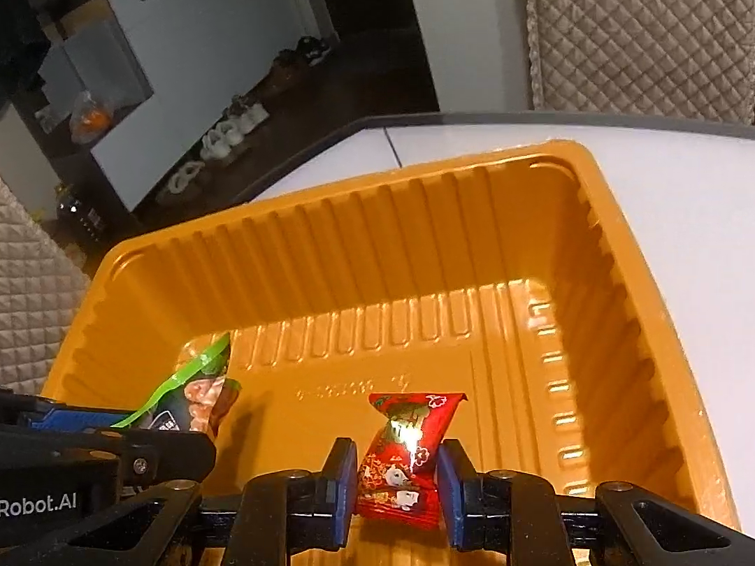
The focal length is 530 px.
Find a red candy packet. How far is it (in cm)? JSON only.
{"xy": [396, 488], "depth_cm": 13.6}
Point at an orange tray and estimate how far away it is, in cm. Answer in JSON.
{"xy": [497, 279], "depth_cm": 27.0}
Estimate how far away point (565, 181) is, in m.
0.225
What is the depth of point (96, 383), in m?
0.238
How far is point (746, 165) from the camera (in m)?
0.290
